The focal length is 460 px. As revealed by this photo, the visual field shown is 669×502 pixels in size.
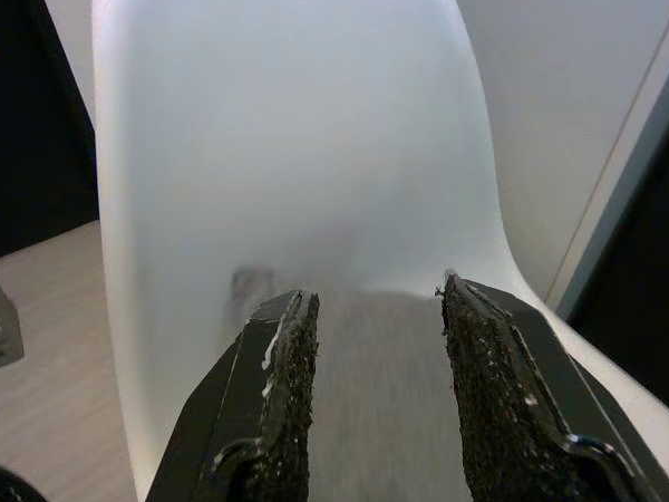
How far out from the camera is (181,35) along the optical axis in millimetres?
270

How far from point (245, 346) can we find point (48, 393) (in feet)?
3.656

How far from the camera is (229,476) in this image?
59mm

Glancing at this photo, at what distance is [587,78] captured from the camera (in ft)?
1.361

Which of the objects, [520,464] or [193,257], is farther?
[193,257]

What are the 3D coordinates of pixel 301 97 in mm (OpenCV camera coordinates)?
(-24, -110, 331)

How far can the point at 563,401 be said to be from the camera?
6.2cm

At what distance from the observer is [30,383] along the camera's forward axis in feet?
3.294

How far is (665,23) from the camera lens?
14.07 inches

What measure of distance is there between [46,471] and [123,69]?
0.864 m

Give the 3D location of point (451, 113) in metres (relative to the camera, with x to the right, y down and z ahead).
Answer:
(0.102, -0.120, 0.400)

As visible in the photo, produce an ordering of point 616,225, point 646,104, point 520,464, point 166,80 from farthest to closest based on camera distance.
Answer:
1. point 616,225
2. point 646,104
3. point 166,80
4. point 520,464

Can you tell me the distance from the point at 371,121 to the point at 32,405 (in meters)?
0.975

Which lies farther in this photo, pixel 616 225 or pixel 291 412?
pixel 616 225

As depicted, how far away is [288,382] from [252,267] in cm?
27.3

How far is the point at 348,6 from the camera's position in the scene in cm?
33.3

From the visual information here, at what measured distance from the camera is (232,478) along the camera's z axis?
0.194 feet

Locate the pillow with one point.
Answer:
(378,435)
